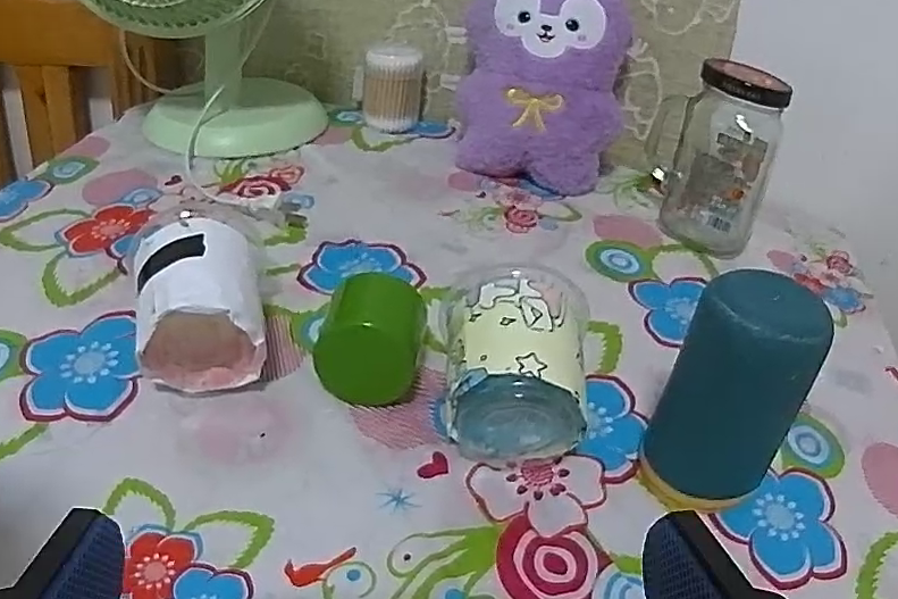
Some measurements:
**Question:** Looking at this image, is the white paper-wrapped cup located at <203, 308> narrow enough for a gripper whose fingers open to 1 inch? Yes or no?
**Answer:** No

**Question:** Would you say the small green cup located at <368, 339> is narrower than 1.5 inches? Yes or no?
**Answer:** No

**Question:** Would a person carrying the white paper-wrapped cup located at <203, 308> over to the tall teal cup located at <737, 388> have to move it toward the right or the left side of the photo?
**Answer:** Right

**Question:** To reach the small green cup located at <368, 339>, does the tall teal cup located at <737, 388> need to go left or right, judging by the image?
**Answer:** Left

**Question:** With the tall teal cup located at <737, 388> as reference, answer right or left: where is the yellow cartoon sleeve located at <515, 365> in the image?
**Answer:** Left

